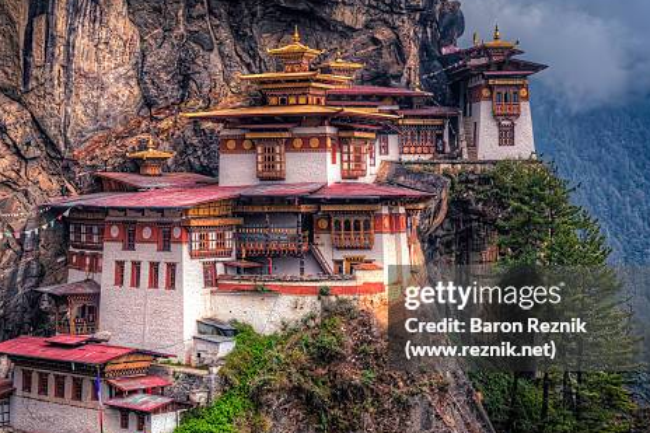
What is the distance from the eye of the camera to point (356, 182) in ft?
175

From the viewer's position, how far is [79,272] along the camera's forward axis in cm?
5123

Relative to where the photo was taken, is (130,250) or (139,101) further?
(139,101)

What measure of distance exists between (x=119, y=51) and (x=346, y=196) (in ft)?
48.8

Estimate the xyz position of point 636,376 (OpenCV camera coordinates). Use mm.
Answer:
(15486, 7936, 57338)

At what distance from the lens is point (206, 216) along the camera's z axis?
47.5 m

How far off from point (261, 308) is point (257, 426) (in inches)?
233

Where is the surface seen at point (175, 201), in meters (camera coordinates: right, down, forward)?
(-6.05, -0.62, 46.59)

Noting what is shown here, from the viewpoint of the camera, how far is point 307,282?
151 feet

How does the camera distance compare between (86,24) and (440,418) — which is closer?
(440,418)

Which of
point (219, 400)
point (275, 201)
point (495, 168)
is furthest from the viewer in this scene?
point (495, 168)

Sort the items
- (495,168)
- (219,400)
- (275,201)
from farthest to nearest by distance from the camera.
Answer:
(495,168), (275,201), (219,400)

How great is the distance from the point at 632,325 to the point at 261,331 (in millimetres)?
17563

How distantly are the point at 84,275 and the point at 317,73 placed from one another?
14.2 meters

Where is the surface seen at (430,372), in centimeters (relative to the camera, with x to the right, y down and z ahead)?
(424, 623, 4615)

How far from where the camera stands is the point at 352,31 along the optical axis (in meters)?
65.3

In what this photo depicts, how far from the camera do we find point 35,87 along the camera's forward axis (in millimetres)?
52937

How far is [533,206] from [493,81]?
1228cm

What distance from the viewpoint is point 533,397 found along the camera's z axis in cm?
5348

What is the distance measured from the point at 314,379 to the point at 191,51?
2250 cm

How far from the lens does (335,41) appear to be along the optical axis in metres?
64.9

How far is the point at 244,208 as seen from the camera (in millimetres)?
50089
